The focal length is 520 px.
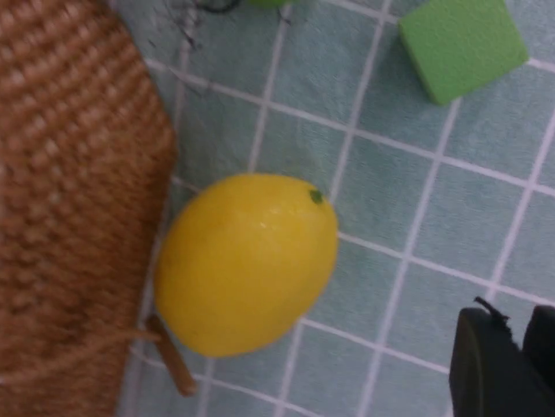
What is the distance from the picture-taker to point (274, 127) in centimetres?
24.0

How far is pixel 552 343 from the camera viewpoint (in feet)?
0.327

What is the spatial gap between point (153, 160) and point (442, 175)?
0.124 m

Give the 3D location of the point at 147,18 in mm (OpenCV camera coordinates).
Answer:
(-60, -88, 248)

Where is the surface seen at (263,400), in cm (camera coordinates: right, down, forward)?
(-0.7, 9.8, 26.6)

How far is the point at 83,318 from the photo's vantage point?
0.201m

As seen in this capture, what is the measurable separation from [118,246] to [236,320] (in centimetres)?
5.6

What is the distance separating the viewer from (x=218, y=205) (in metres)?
0.200

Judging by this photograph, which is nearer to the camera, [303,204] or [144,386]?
[303,204]

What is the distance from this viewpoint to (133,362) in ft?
0.928

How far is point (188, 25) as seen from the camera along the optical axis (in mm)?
243

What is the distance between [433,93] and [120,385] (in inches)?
7.88

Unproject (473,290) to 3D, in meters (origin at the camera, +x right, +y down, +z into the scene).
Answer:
(0.087, 0.036, 0.227)

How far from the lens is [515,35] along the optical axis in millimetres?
172

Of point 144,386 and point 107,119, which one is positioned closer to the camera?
point 107,119

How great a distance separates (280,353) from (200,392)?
0.051 meters

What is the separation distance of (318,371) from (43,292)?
5.40 inches

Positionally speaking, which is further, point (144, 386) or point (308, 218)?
point (144, 386)

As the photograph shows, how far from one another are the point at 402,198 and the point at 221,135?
8.9 centimetres

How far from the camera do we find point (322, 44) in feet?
0.748

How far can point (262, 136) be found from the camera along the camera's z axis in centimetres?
24.3
